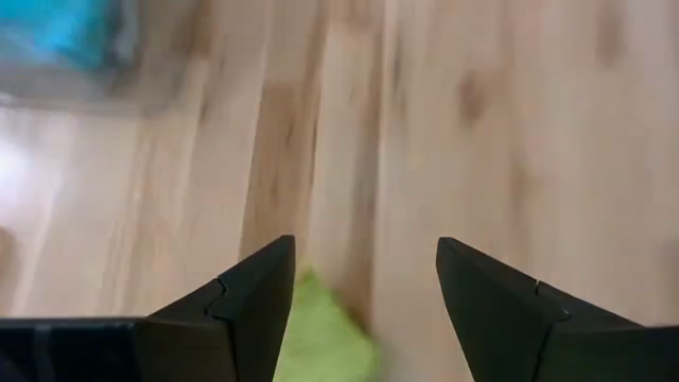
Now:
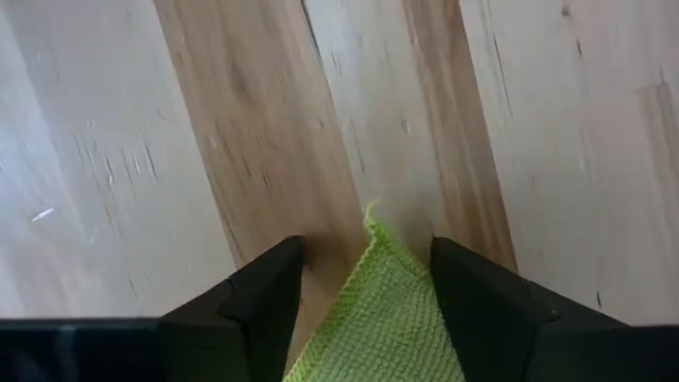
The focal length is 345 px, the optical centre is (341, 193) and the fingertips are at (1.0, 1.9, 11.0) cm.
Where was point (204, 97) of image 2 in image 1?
[258, 192]
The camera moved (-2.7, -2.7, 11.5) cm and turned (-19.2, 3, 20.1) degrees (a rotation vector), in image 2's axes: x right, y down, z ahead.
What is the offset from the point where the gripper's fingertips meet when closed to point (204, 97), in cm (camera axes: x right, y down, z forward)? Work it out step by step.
Match in image 1: (258, 192)
Lens distortion: small, but the point shifts too little to triangulate reliably
Estimated depth ≈ 10.5 cm
Right of the camera = (x - centre x) * depth / focal length = (204 - 341) * 10.5 / 345 = -4.2 cm
Down from the camera = (y - centre y) * depth / focal length = (97 - 193) * 10.5 / 345 = -2.9 cm
Offset = (right, down, depth) - fingertips = (-4.2, -2.9, 10.5) - (1.0, 1.9, 11.0) = (-5.2, -4.8, -0.5) cm
Is that point where the fingertips would close? no
